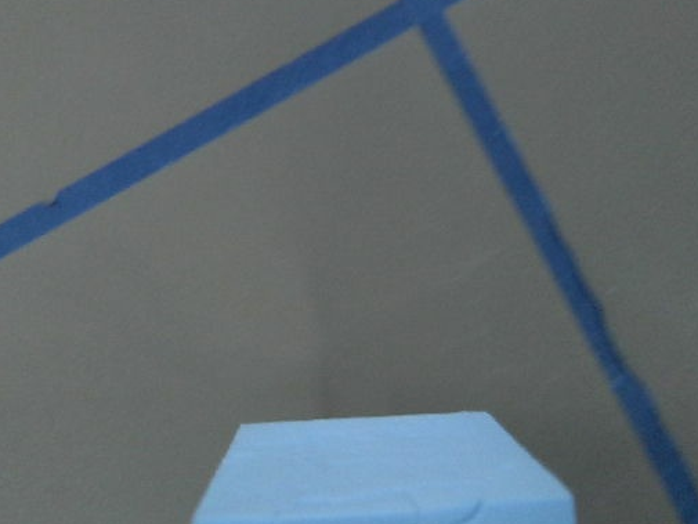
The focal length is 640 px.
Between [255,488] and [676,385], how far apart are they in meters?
0.15

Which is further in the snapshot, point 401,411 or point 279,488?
point 401,411

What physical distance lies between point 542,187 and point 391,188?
4.8 cm

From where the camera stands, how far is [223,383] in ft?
0.64

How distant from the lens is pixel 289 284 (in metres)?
0.19

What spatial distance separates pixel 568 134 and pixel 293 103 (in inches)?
3.38

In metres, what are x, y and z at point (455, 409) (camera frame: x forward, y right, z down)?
(0.202, 0.033, 0.046)

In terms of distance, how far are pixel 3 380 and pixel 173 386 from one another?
0.05 metres

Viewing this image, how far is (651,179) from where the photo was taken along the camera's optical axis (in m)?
0.20

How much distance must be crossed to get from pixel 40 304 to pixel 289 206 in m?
0.08

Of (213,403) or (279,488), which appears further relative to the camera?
(213,403)

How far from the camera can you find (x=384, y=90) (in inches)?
7.74

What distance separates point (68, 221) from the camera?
0.20 m

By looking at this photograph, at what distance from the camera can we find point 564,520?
112 mm

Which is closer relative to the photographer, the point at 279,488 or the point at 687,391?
the point at 279,488

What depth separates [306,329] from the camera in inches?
7.64

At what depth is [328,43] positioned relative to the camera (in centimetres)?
20.0

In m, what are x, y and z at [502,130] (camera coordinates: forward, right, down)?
(0.201, 0.048, -0.041)

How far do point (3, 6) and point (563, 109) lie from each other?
6.96 inches

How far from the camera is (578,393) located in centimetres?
20.4

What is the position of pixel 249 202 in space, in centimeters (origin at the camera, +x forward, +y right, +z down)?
(19.3, -3.0, -1.8)
